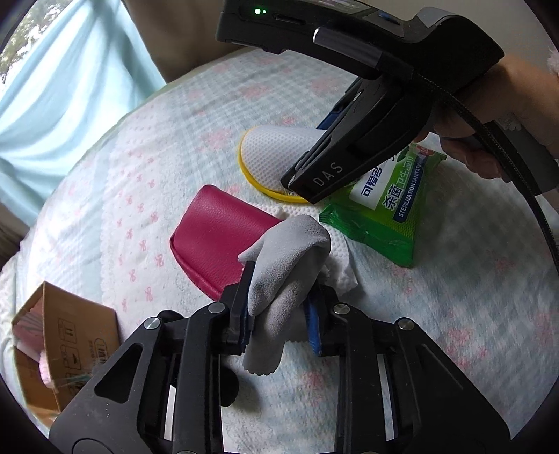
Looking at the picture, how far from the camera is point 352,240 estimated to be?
0.15 metres

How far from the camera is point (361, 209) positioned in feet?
0.47

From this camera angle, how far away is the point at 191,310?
6.34 inches

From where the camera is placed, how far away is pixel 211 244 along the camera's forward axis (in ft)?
0.45

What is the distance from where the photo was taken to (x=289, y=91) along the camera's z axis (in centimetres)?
28.1

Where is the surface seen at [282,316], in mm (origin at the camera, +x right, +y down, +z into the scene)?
(1, 43, 83)

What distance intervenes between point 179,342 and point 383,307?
123 mm

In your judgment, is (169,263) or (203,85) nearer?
(169,263)

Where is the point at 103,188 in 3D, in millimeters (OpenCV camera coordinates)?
(-341, -50, 310)

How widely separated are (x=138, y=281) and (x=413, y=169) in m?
0.28

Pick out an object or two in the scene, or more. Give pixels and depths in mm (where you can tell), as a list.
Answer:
- bed (472, 297)
- bunched grey cloth (292, 258): 88 mm
- red pouch (217, 238): 139 mm

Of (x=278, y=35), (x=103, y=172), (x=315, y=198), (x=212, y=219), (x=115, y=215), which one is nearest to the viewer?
(x=278, y=35)

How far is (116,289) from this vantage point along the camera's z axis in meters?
0.19

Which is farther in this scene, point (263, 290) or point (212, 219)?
point (212, 219)

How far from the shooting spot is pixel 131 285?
19.1 cm

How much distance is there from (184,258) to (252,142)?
4.40 inches

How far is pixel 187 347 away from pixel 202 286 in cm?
8.5

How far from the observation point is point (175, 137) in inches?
11.78
